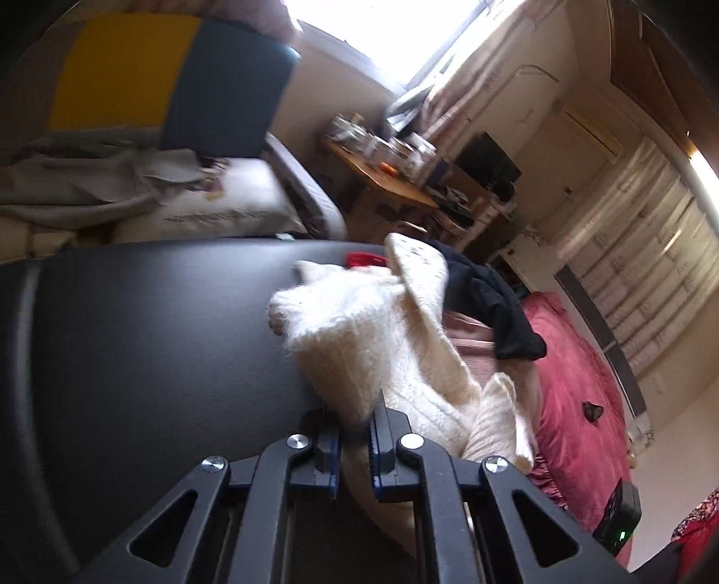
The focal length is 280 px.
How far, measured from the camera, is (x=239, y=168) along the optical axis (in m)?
0.68

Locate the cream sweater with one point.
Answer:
(382,342)

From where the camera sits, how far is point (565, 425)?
0.73 metres

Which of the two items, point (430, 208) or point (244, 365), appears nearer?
point (244, 365)

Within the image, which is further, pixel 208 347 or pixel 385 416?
pixel 208 347

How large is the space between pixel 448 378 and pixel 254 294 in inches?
11.77

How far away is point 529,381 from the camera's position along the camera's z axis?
40.4cm

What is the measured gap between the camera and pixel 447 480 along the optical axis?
60mm

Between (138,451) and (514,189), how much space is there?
9.146 feet

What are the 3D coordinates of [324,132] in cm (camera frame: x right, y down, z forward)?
(-14.2, -88.9, 114.4)

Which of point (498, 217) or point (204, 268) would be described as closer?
point (204, 268)

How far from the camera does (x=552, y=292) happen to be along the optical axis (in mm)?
2149

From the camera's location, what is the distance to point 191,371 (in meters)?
0.26

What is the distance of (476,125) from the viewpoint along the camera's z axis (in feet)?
5.17

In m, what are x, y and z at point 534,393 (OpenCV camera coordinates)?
(0.326, 0.144, 0.404)

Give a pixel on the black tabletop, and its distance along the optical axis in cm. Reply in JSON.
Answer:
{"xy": [148, 342], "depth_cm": 24.8}

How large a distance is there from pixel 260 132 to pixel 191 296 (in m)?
0.74

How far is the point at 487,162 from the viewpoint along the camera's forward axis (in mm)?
1923

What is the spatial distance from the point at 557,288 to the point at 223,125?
2.85 m
